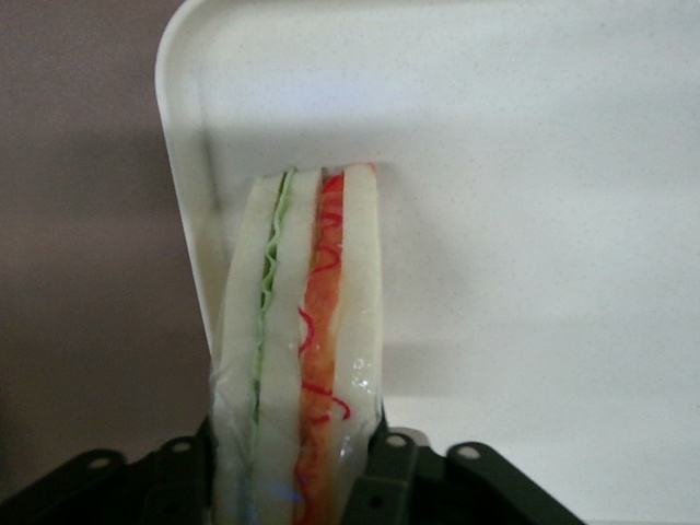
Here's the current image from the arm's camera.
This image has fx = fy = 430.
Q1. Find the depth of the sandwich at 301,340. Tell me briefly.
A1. 119 mm from the camera.

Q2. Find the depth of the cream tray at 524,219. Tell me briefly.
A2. 168 mm from the camera.

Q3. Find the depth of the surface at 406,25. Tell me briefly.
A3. 147 mm from the camera.

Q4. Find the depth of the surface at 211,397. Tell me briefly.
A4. 119 mm from the camera.

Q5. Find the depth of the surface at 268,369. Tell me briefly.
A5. 116 mm from the camera.

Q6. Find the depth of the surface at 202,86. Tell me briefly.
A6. 159 mm from the camera.

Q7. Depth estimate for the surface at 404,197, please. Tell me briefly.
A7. That's 169 mm.

